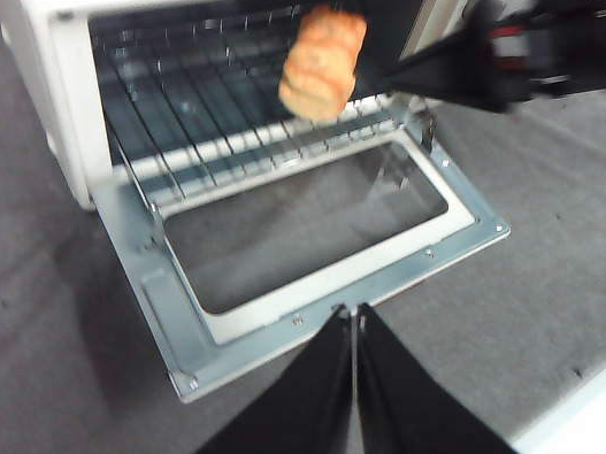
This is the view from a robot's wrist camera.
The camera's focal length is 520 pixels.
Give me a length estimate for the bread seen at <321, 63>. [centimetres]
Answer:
8.6cm
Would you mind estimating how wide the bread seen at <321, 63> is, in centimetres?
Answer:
5.4cm
